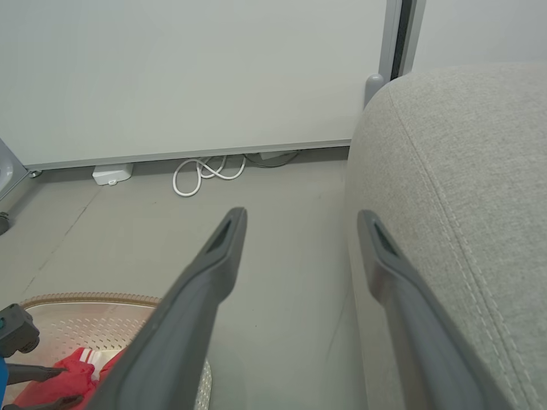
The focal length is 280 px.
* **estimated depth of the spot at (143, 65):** 60 cm
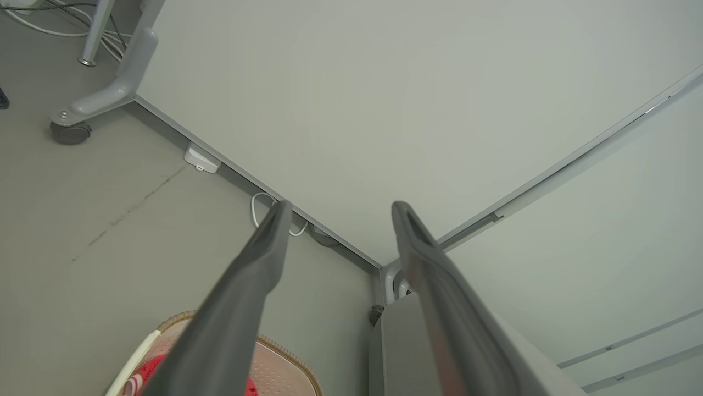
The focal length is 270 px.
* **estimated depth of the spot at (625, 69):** 59 cm
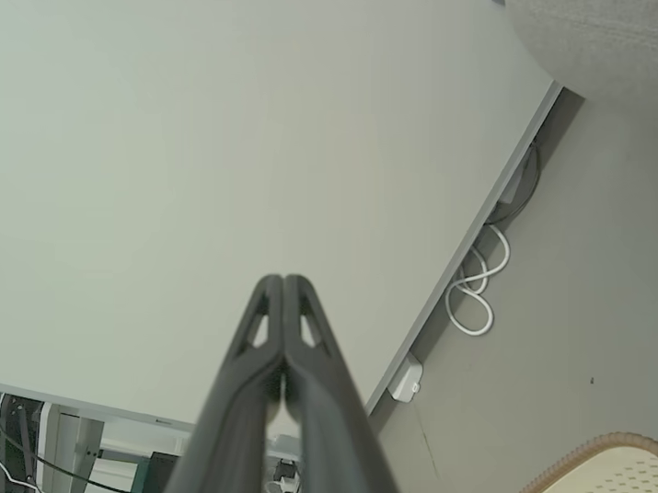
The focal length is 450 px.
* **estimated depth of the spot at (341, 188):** 74 cm
